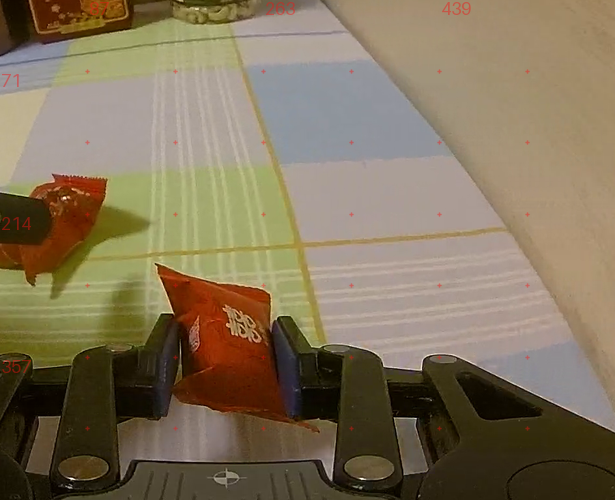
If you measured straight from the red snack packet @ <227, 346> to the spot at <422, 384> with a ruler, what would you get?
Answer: 0.059 m.
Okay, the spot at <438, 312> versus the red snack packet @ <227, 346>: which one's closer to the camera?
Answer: The red snack packet @ <227, 346>.
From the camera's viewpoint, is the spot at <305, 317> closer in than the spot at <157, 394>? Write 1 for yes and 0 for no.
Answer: 0
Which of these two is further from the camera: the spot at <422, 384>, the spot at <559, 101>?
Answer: The spot at <559, 101>.
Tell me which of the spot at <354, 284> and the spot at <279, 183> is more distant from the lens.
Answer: The spot at <279, 183>.
